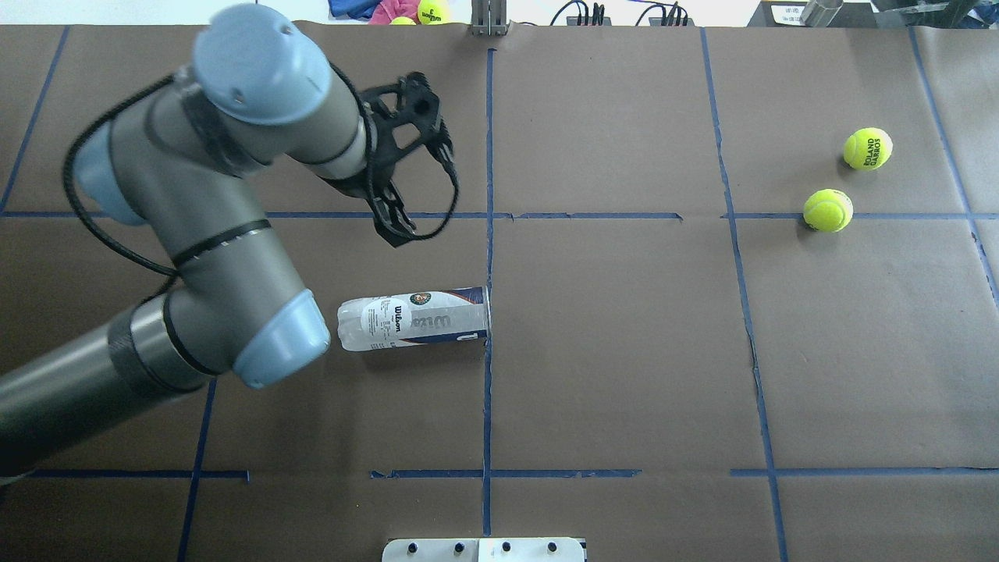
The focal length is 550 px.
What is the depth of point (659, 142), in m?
0.95
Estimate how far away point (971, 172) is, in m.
0.93
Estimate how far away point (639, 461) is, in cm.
76.5
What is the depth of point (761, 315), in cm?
83.8
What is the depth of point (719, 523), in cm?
73.5
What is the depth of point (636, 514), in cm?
73.8
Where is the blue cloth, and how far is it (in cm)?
(361, 9), 116.8 cm
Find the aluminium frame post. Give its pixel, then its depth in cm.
(488, 17), 99.0 cm
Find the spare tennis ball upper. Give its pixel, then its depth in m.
(429, 12), 1.122 m
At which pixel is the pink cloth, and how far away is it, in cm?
(387, 10), 115.8 cm
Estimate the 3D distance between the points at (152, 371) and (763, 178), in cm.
90.8
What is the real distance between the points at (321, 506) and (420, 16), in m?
0.95
